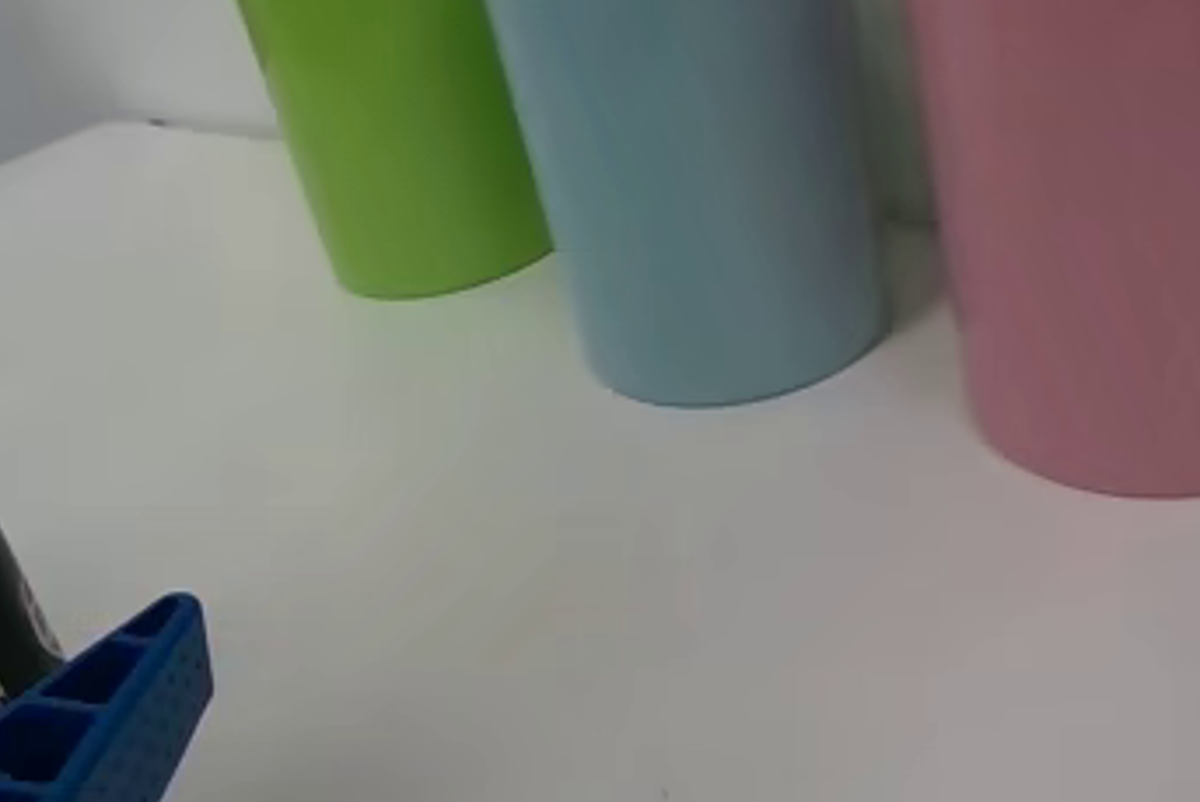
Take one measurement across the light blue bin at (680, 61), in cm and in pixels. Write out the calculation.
True size ≈ 13.8 cm
Opposite edges: (530, 142), (855, 92)
Size in pixels = √((855 − 530)² + (142 − 92)²) = 329 px
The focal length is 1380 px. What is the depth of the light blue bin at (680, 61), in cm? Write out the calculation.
Depth = focal length × true size ÷ size in pixels = 1380 × 13.8 ÷ 329 = 57.9 cm
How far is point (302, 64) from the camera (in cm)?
70.7
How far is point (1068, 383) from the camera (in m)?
0.487
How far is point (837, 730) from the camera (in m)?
0.419
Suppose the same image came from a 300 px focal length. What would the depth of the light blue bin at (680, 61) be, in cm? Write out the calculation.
Depth = focal length × true size ÷ size in pixels = 300 × 13.8 ÷ 329 = 12.6 cm
